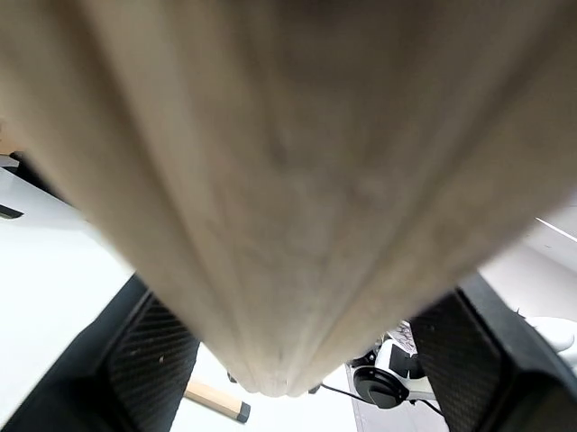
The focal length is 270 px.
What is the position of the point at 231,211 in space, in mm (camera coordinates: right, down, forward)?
(-14, -5, 58)

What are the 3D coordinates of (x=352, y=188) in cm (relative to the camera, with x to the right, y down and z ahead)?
(1.2, -1.0, 6.2)

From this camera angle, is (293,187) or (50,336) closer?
(293,187)

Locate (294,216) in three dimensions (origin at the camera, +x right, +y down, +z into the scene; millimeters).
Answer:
(-1, -4, 57)

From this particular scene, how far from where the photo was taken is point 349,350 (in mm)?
71

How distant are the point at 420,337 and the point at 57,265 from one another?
616 mm

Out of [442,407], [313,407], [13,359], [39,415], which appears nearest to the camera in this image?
[39,415]

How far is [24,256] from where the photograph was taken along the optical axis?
458 millimetres

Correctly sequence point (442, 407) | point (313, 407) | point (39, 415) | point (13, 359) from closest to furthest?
point (39, 415), point (442, 407), point (13, 359), point (313, 407)

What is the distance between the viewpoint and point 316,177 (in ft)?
0.209

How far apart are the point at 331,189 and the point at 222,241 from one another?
0.026 metres

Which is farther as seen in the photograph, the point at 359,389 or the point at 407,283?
the point at 359,389

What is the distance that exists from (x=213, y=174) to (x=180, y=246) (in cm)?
2.0

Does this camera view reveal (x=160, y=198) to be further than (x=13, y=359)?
No

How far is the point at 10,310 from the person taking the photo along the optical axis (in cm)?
34.7

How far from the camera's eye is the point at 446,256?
0.056 m

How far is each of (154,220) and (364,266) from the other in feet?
0.151

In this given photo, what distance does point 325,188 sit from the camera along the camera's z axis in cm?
6.1

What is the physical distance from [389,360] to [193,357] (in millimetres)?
368

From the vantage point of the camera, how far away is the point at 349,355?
0.247 feet

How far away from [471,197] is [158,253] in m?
0.072

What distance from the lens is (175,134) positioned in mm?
79

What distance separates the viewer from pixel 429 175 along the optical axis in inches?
2.61
